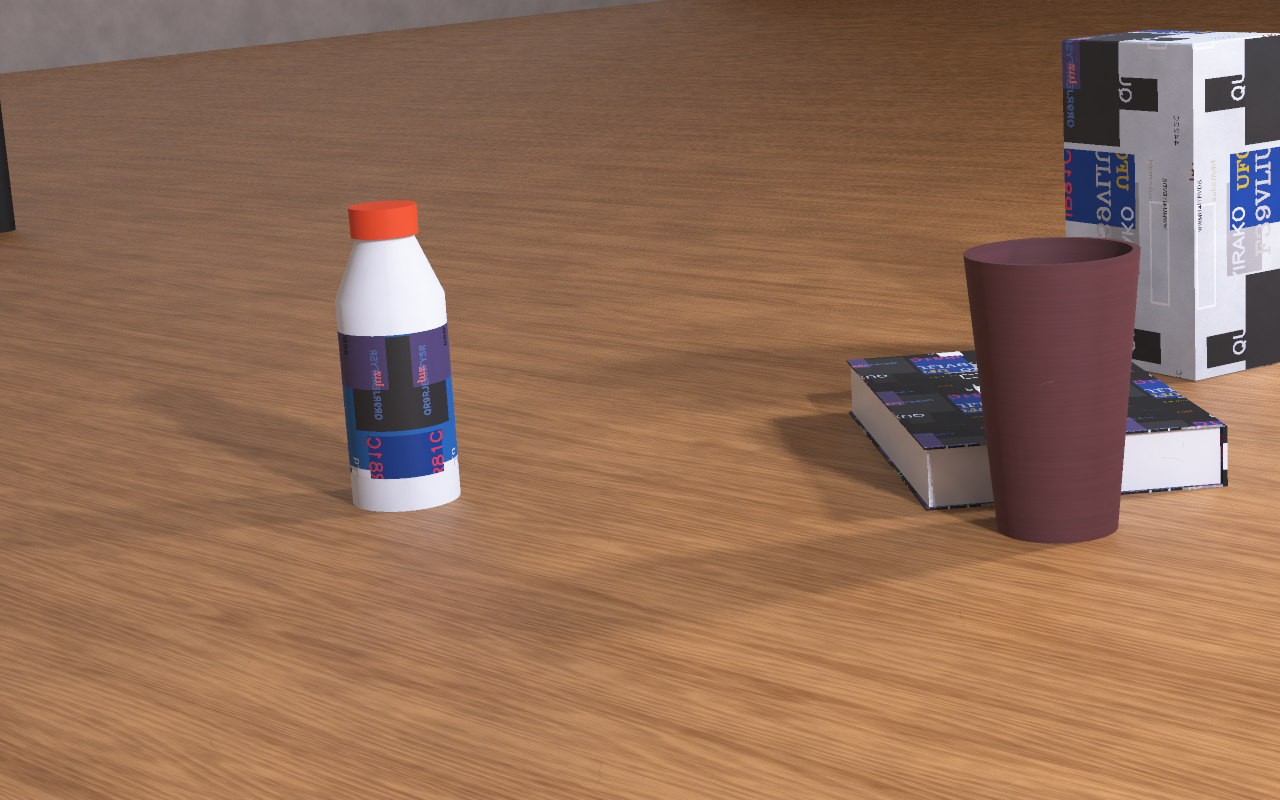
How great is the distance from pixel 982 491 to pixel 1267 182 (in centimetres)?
31.2

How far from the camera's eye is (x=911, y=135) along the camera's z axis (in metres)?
2.35

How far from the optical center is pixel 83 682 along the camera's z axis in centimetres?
81.6

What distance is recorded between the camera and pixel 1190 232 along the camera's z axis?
1.16m

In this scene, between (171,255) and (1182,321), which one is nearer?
(1182,321)

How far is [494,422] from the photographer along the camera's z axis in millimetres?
1180

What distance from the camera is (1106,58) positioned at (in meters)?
1.19

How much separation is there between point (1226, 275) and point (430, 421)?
0.43 meters

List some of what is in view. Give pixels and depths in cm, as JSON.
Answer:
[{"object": "cup", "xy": [1054, 379], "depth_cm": 88.9}]

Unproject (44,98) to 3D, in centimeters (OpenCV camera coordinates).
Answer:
(-92.8, -47.0, 358.6)

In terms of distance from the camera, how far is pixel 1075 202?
1227mm

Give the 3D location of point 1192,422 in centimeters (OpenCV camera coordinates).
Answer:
(23.5, 1.0, 97.7)

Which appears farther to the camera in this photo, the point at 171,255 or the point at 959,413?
the point at 171,255

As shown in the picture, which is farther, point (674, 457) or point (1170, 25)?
point (1170, 25)

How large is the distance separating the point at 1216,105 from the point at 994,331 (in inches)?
12.57

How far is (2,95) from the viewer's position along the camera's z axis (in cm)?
370.6

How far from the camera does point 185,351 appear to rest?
1.43 m

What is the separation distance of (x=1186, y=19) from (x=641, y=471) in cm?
292.0
